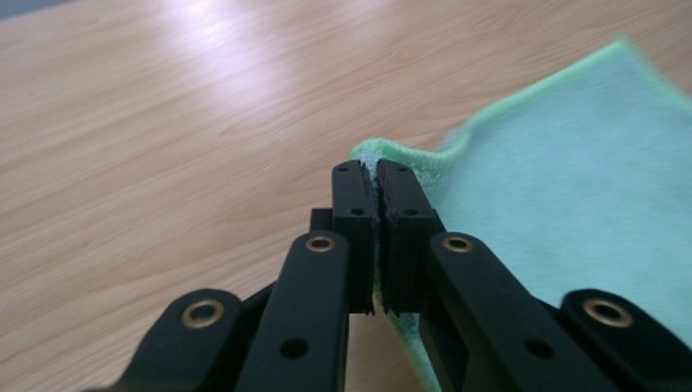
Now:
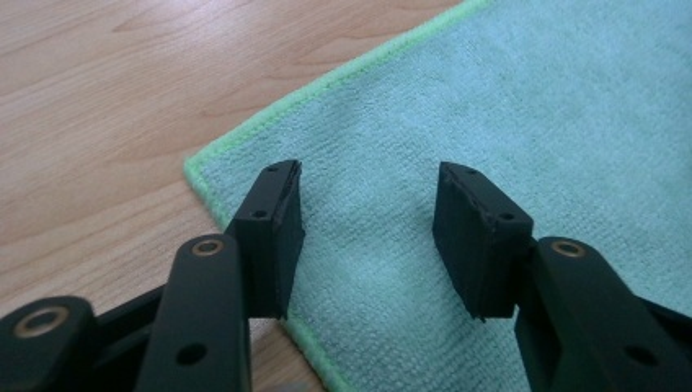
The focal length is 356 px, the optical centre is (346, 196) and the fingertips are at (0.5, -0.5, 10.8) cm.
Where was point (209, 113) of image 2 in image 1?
[283, 192]
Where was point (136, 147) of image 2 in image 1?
[236, 213]
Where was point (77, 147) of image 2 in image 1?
[197, 212]
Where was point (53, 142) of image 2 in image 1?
[181, 208]
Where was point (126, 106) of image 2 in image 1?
[229, 185]
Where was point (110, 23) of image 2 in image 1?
[218, 129]
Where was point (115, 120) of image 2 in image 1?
[221, 194]
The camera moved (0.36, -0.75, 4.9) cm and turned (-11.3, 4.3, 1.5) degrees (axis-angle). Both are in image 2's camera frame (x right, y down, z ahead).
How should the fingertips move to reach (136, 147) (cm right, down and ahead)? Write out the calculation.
In image 1: (236, 213)
Lens distortion: small
Without the rotation = (236, 213) rotated by (11.3, -4.3, -1.5) degrees = (204, 145)
Parallax in x = 204 - 136 = 68 px
Pixels from centre = 204 - 346 = -142 px
Depth = (focal length * move right - pixels from centre * move ahead) / parallax = (356 * 0.36 - (-142) * 4.9) / 68 = (128.16 - (-695.8)) / 68 = 823.96 / 68 = 12.1 cm
Right of the camera = (x - centre x) * depth / focal length = (136 - 346) * 12.1 / 356 = -7.1 cm
Down from the camera = (y - centre y) * depth / focal length = (147 - 196) * 12.1 / 356 = -1.7 cm
From the fingertips = (right, down, depth) - fingertips = (-7.1, -1.7, 12.1) - (0.5, -0.5, 10.8) = (-7.6, -1.2, 1.3) cm
Would the fingertips close on that exact spot? no
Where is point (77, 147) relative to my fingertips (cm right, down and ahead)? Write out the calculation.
In image 1: (197, 212)
Lens distortion: small
Without the rotation = (197, 212) rotated by (11.3, -4.3, -1.5) degrees = (162, 145)
Parallax in x = 162 - 77 = 85 px
Pixels from centre = 162 - 346 = -184 px
Depth = (focal length * move right - pixels from centre * move ahead) / parallax = (356 * 0.36 - (-184) * 4.9) / 85 = (128.16 - (-901.6)) / 85 = 1029.76 / 85 = 12.1 cm
Right of the camera: about -9.3 cm
Down from the camera: about -1.7 cm
From the fingertips = (right, down, depth) - fingertips = (-9.3, -1.7, 12.1) - (0.5, -0.5, 10.8) = (-9.8, -1.2, 1.3) cm
Would the fingertips close on that exact spot? no
